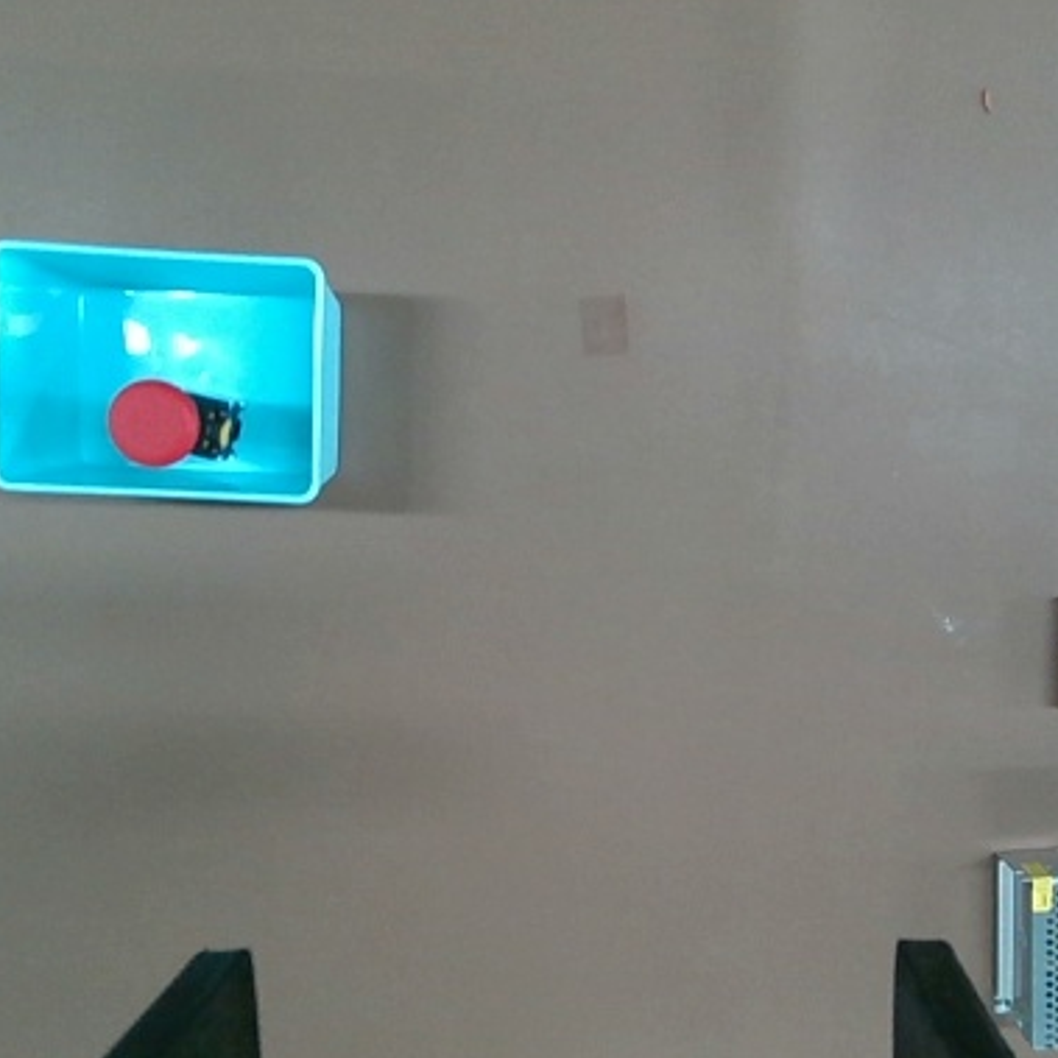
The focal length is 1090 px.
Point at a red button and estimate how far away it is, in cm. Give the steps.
Position in the image: (154, 422)
Edges: (110, 422), (199, 422)
Apparent size = 199 - 110 = 89 px
Real size ≈ 3.8 cm
Depth = focal length * real size / apparent size = 1090 * 3.8 / 89 = 46.5 cm
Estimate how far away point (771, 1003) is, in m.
0.61
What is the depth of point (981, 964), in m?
0.62
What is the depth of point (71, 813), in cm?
57.0
